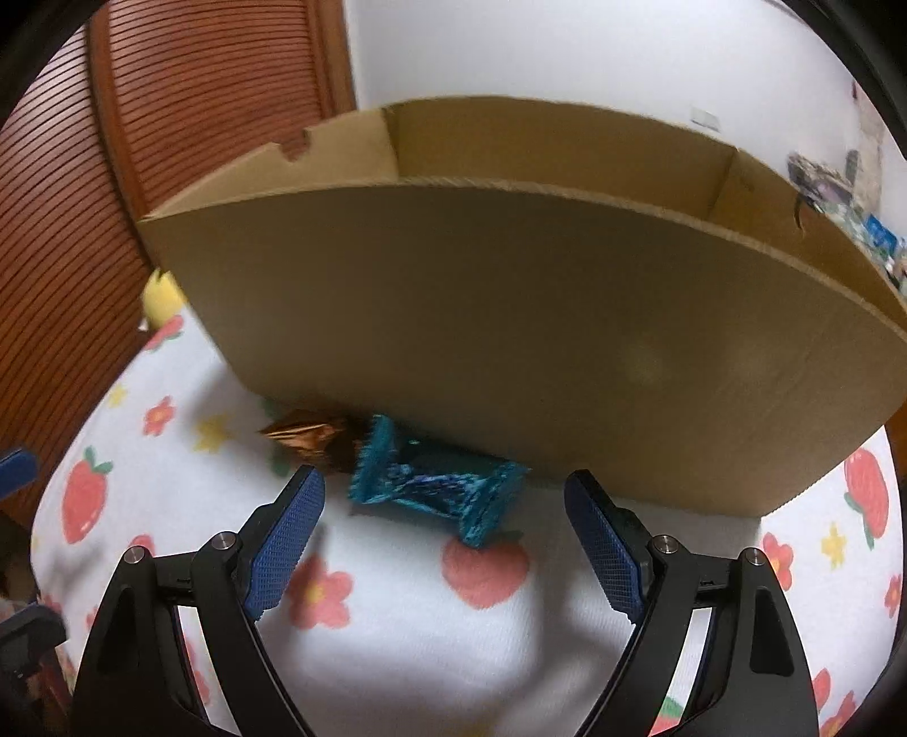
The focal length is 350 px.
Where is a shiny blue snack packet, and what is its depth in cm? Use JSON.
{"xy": [442, 479], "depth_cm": 13.1}
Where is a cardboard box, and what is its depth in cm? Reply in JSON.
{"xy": [552, 287], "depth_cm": 6.6}
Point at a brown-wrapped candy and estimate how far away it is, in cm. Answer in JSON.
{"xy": [326, 441], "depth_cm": 14.9}
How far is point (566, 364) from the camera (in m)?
0.082
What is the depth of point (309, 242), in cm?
7.8
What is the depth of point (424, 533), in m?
0.138
